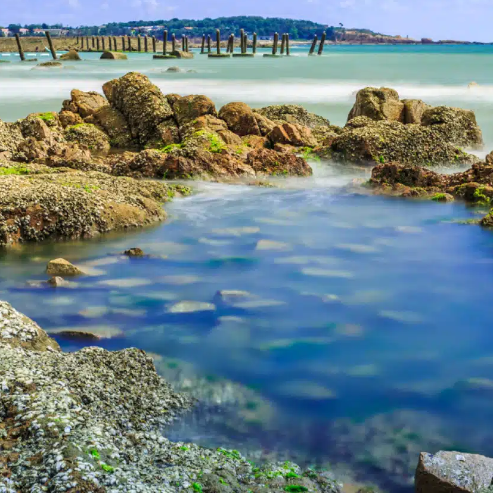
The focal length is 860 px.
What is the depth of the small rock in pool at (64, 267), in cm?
821.9
